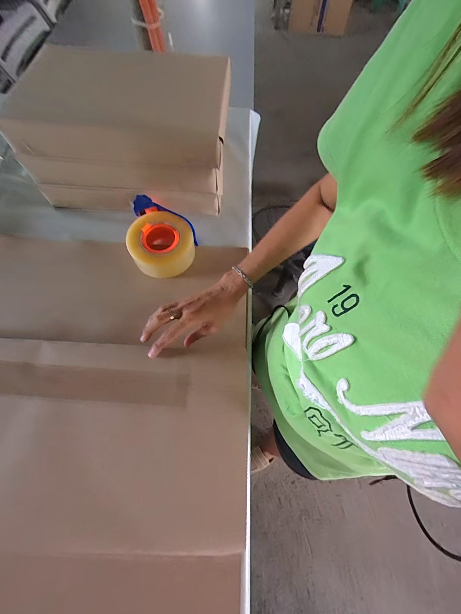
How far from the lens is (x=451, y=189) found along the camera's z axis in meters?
0.14

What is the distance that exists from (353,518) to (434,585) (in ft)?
1.15

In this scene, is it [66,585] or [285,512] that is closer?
[66,585]

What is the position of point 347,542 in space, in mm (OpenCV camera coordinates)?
(515, 1036, 1093)

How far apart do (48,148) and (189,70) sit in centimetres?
35.0

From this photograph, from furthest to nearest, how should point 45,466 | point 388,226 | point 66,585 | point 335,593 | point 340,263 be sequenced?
point 335,593 → point 66,585 → point 45,466 → point 340,263 → point 388,226

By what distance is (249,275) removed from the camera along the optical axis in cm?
40.3

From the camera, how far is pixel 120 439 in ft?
1.13

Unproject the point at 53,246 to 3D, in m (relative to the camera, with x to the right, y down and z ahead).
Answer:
(-0.392, -0.133, 0.550)

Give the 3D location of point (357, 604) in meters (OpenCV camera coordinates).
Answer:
(0.513, 1.199, 1.000)

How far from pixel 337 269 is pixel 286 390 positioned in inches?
8.39

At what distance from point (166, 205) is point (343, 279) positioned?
0.49m

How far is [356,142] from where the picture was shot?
191mm

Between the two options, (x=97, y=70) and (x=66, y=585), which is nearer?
(x=66, y=585)

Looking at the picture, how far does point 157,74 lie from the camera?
554 mm

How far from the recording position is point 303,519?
44.18 inches

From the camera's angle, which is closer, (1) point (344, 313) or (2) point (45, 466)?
(1) point (344, 313)

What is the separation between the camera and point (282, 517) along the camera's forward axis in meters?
1.12

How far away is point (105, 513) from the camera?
1.019ft

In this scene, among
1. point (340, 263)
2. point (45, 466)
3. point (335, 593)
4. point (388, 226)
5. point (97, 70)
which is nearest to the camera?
point (388, 226)

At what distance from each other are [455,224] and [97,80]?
73.4 cm

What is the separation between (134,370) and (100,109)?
651 mm

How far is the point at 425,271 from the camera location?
152 mm
